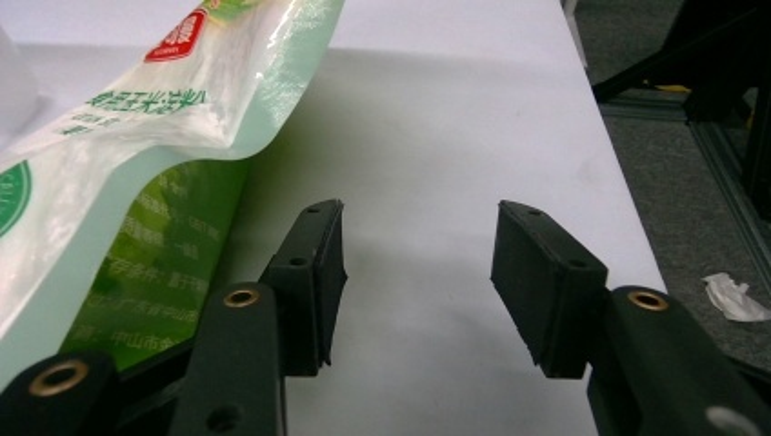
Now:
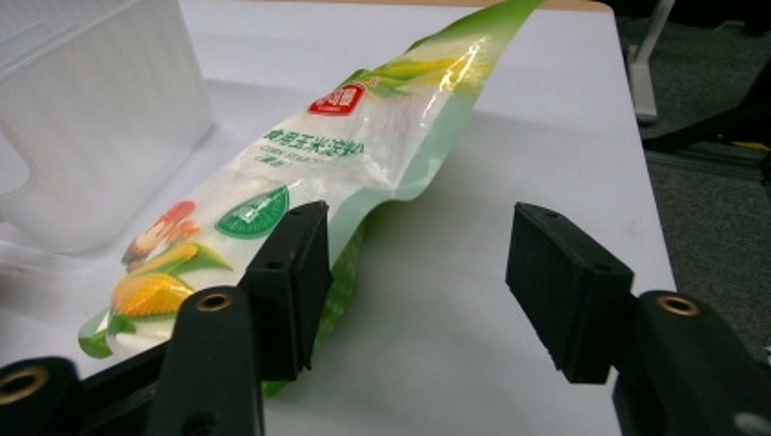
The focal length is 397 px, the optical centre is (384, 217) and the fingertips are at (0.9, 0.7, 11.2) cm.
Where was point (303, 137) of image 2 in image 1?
[135, 95]
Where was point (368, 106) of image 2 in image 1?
[210, 37]
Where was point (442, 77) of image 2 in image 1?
out of view
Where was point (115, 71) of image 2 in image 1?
out of view
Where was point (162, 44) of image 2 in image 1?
out of view
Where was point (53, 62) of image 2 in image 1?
out of view
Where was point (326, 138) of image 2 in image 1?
[161, 92]
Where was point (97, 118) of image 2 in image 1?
out of view
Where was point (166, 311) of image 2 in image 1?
out of view
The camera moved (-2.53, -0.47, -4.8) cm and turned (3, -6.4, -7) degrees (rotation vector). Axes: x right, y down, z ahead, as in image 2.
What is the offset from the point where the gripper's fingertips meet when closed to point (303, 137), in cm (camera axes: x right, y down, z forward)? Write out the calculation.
In image 1: (135, 95)
Lens distortion: small
Without the rotation = (135, 95) rotated by (-3, 6.4, 7) degrees = (210, 99)
Parallax in x = 210 - 303 = -93 px
Pixels from centre = 210 - 384 = -174 px
Depth = (focal length * move right - pixels from centre * move ahead) / parallax = (397 * (-2.53) - (-174) * (-4.8)) / (-93) = (-1004.41 - 835.2) / (-93) = -1839.61 / (-93) = 19.8 cm
Right of the camera = (x - centre x) * depth / focal length = (303 - 384) * 19.8 / 397 = -4.0 cm
Down from the camera = (y - centre y) * depth / focal length = (137 - 217) * 19.8 / 397 = -4.0 cm
Offset = (right, down, depth) - fingertips = (-4.0, -4.0, 19.8) - (0.9, 0.7, 11.2) = (-4.9, -4.7, 8.6) cm
Between the fingers? no
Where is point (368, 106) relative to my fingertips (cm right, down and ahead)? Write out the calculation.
In image 1: (210, 37)
Lens distortion: small
Without the rotation = (210, 37) rotated by (-3, 6.4, 7) degrees = (284, 52)
Parallax in x = 284 - 368 = -84 px
Pixels from centre = 284 - 384 = -100 px
Depth = (focal length * move right - pixels from centre * move ahead) / parallax = (397 * (-2.53) - (-100) * (-4.8)) / (-84) = (-1004.41 - 480) / (-84) = -1484.41 / (-84) = 17.7 cm
Right of the camera = (x - centre x) * depth / focal length = (368 - 384) * 17.7 / 397 = -0.7 cm
Down from the camera = (y - centre y) * depth / focal length = (106 - 217) * 17.7 / 397 = -4.9 cm
Offset = (right, down, depth) - fingertips = (-0.7, -4.9, 17.7) - (0.9, 0.7, 11.2) = (-1.6, -5.6, 6.5) cm
Between the fingers? no
